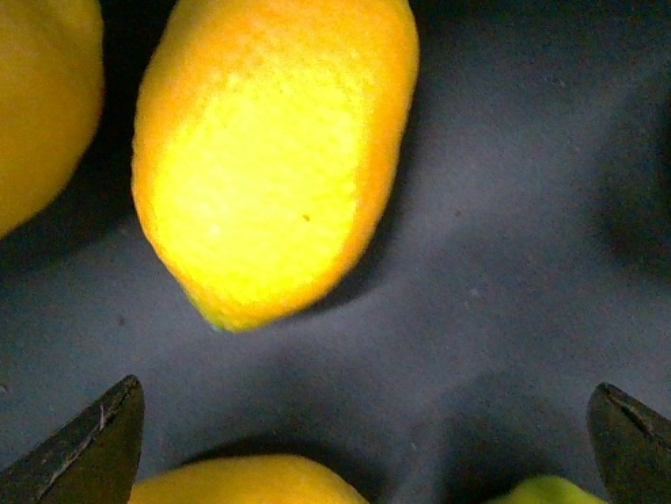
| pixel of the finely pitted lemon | (273, 136) |
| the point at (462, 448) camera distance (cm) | 14.0 |
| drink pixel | Not in this picture. |
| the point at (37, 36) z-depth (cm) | 11.0 |
